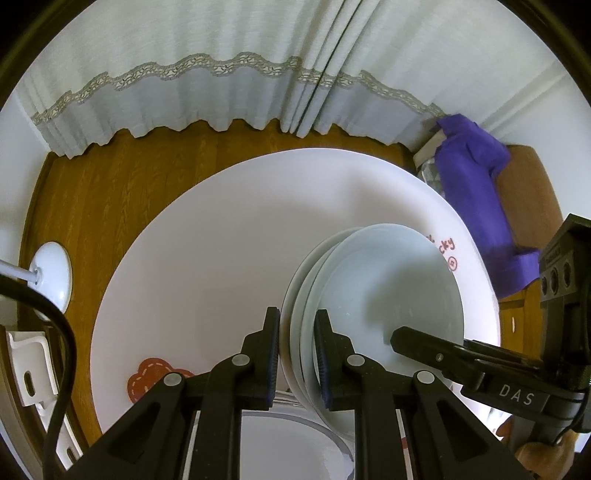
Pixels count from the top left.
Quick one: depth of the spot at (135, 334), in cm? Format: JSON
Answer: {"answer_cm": 16.6}
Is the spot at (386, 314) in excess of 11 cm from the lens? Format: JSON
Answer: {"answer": true}
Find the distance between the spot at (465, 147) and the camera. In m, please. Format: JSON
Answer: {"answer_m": 0.928}
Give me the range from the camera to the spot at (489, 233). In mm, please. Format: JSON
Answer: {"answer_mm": 910}
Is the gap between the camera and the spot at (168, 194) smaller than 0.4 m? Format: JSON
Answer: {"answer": false}
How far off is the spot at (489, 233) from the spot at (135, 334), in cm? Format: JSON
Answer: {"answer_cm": 144.0}
